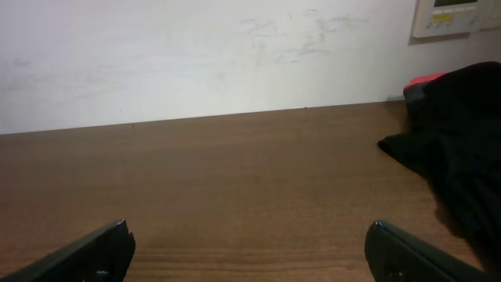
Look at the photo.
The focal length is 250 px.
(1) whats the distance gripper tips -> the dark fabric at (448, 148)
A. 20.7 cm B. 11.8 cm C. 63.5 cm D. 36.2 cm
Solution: D. 36.2 cm
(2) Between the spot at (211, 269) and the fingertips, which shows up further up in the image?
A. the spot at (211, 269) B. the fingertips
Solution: B. the fingertips
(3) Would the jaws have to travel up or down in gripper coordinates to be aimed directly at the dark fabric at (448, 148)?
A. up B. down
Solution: B. down
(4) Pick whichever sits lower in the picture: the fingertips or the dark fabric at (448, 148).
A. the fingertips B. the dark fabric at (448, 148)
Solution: A. the fingertips
